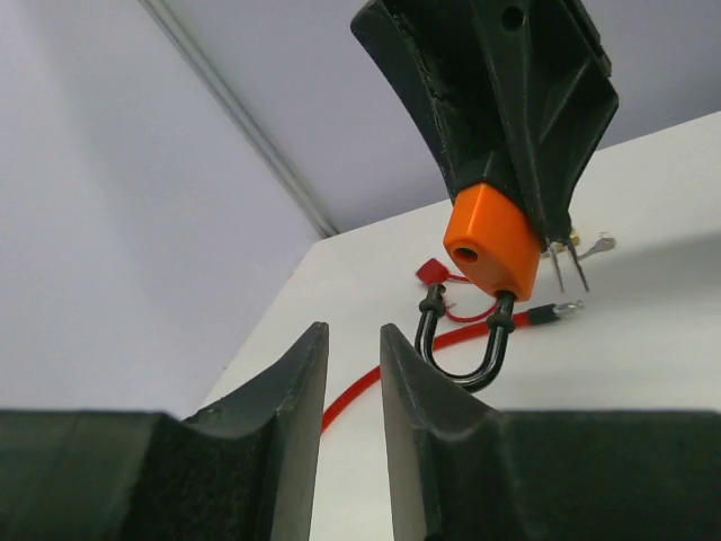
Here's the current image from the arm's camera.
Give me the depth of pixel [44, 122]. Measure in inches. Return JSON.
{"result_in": 22.7}
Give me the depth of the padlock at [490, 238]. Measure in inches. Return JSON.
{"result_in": 6.0}
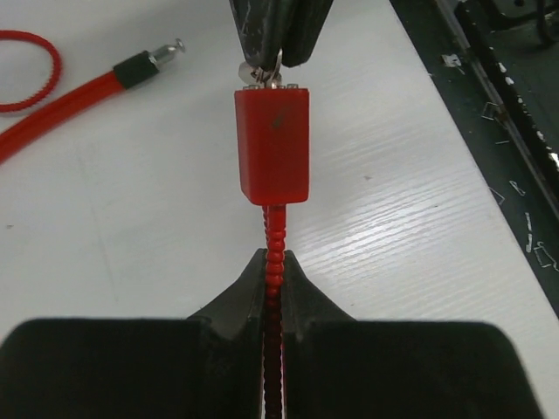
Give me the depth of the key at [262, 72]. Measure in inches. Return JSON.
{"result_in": 3.7}
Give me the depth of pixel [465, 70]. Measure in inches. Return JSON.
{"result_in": 9.6}
